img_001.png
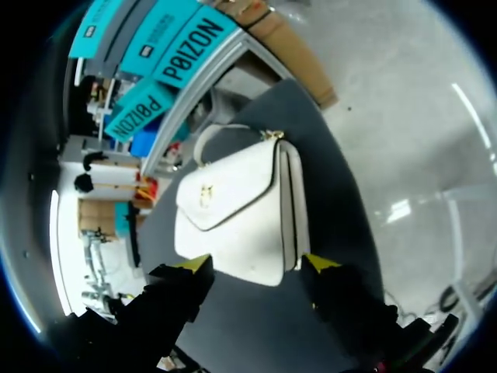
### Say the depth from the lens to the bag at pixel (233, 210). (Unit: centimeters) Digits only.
15.0

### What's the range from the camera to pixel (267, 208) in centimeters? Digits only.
13.1

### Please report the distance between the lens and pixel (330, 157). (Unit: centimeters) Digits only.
15.7

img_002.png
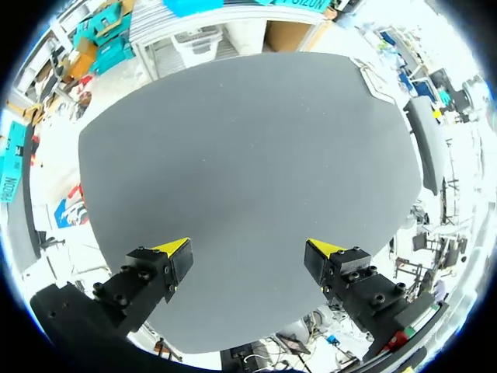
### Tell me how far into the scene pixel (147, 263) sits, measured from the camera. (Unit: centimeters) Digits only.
6.1

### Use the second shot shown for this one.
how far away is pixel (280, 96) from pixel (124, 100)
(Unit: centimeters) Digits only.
39.1

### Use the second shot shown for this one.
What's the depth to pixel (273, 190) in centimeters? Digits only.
32.3

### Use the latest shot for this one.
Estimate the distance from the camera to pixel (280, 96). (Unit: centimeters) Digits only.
34.4

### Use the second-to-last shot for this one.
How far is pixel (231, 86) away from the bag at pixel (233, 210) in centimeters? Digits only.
101.9

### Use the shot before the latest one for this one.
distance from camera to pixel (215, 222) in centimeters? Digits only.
16.5

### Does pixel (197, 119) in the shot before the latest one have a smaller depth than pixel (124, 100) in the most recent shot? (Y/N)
N.

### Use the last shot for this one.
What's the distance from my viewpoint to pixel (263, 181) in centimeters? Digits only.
32.1

